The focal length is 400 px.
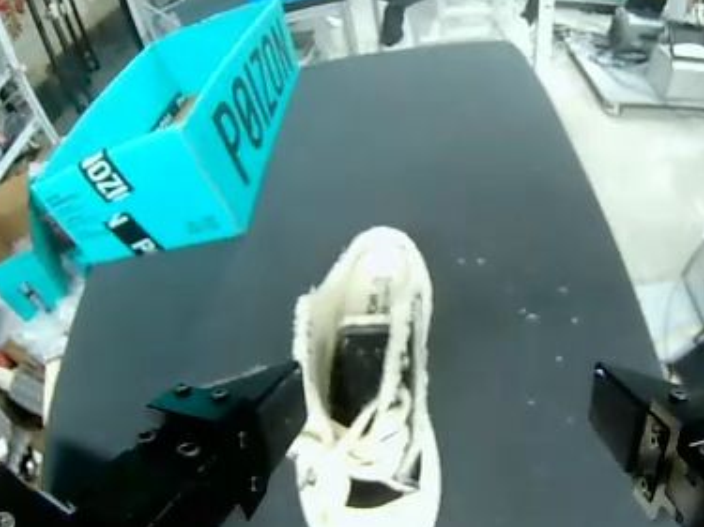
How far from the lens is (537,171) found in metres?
0.401

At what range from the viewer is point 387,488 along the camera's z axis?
0.700 feet

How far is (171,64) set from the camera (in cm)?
66.0

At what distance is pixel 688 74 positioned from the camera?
3.902 ft

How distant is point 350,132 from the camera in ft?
1.687

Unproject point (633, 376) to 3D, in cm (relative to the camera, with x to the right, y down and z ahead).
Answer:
(7.0, 3.1, 8.1)

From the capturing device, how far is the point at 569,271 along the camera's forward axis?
322 millimetres

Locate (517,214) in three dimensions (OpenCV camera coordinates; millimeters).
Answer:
(165, -49, 373)

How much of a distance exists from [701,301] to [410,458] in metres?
1.006

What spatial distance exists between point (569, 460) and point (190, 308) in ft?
1.244

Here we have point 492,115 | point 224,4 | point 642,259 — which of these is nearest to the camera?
point 492,115

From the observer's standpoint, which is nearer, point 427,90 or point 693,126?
point 427,90

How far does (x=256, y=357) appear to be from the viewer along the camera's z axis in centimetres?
35.1

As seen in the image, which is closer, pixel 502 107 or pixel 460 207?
pixel 460 207

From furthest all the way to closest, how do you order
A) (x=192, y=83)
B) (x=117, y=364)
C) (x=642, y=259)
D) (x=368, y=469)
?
(x=642, y=259), (x=192, y=83), (x=117, y=364), (x=368, y=469)

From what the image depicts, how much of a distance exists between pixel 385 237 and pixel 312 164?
8.03 inches

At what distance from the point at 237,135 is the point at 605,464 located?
48.5 centimetres

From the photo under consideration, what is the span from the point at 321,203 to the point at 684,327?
1008mm

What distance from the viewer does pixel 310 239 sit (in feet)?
1.370

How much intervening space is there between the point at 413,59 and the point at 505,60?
6.29 inches

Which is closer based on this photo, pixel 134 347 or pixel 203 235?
pixel 134 347

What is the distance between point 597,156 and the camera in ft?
4.428

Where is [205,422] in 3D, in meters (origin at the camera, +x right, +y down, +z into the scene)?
(-0.032, 0.033, 0.074)
